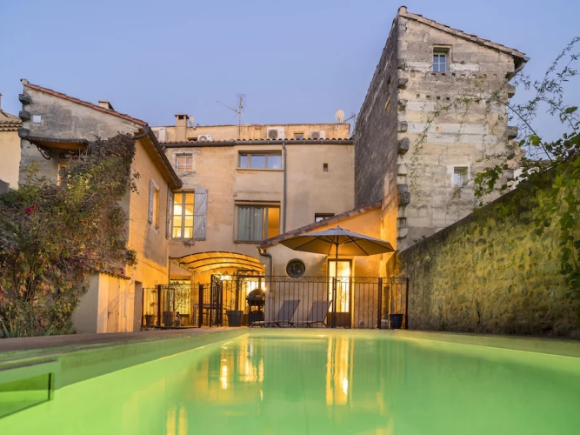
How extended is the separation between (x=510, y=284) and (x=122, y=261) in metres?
7.65

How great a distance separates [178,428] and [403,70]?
42.1ft

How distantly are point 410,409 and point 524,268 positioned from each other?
4783mm

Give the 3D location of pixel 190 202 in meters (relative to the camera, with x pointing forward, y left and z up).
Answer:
(19.23, 3.53, 0.54)

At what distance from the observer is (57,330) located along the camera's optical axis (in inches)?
316

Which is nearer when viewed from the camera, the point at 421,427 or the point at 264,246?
the point at 421,427

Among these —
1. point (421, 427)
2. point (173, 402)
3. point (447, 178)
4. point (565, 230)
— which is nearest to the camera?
point (421, 427)

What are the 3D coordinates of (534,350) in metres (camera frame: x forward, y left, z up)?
(4.90, -2.17, -1.18)

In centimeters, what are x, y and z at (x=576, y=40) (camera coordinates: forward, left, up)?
(584, -303, 187)

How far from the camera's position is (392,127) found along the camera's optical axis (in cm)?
1376

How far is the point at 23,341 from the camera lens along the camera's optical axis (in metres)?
2.92

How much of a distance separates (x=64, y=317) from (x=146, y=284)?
5612 millimetres

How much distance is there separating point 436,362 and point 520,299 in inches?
97.2

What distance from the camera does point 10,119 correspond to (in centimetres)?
2127

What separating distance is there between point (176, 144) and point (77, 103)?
6.30 m

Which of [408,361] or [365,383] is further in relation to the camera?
[408,361]

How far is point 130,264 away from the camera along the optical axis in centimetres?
1201

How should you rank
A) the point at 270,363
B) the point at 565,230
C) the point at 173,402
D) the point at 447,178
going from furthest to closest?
1. the point at 447,178
2. the point at 565,230
3. the point at 270,363
4. the point at 173,402

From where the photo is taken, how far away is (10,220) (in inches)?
292

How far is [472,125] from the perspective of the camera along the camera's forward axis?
44.2 feet

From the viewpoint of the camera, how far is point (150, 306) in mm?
14374

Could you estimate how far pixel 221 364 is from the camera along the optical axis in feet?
13.3

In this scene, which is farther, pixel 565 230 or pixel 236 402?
pixel 565 230
